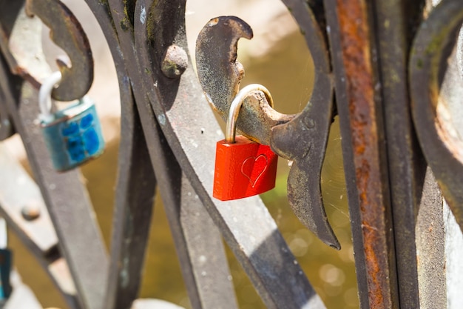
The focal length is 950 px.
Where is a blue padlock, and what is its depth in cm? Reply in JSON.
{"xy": [69, 129], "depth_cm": 73.2}
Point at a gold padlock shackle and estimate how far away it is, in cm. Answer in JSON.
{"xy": [238, 105], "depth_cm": 49.3}
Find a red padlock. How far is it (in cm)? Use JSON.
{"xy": [243, 159], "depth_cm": 52.6}
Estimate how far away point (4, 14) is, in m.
0.67
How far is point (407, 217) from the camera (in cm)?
45.4
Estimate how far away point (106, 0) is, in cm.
53.3
